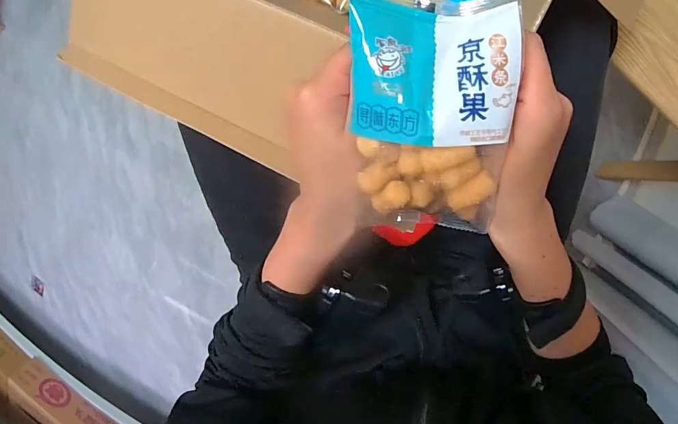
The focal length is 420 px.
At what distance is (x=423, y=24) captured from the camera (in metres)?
0.18

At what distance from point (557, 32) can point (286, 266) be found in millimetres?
270

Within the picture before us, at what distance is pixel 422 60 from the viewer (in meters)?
0.18

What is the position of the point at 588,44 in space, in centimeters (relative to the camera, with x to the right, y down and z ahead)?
(22.3, -14.7, 30.7)

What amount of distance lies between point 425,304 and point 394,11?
0.24m

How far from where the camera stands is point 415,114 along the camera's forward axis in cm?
17.5

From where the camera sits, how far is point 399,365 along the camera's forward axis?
32.0 centimetres

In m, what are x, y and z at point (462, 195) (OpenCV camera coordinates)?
(0.062, -0.008, 0.207)

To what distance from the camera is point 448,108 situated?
6.85 inches

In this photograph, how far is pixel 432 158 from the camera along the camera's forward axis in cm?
19.2

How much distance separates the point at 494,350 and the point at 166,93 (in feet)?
1.15

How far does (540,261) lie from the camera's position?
235 mm

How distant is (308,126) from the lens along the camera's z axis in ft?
0.68

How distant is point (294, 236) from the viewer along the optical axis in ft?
0.82

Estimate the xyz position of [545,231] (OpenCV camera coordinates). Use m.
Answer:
(0.123, 0.014, 0.231)
